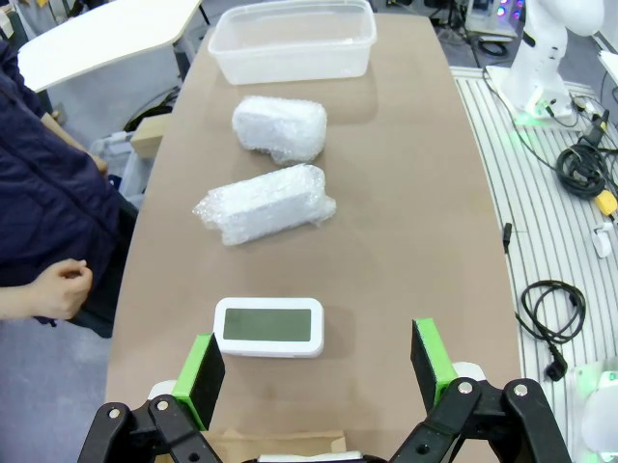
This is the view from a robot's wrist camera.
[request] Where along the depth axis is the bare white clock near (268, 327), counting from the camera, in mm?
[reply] Approx. 412 mm.
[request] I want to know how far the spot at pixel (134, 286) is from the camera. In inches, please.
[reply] Approx. 19.7 in.
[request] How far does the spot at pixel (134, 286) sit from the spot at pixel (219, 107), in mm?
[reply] Approx. 387 mm.
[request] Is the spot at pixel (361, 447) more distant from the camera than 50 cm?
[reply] No.
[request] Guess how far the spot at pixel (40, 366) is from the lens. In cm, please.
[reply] Approx. 139.5 cm.
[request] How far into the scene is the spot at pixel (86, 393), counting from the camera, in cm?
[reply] Approx. 133.2 cm.
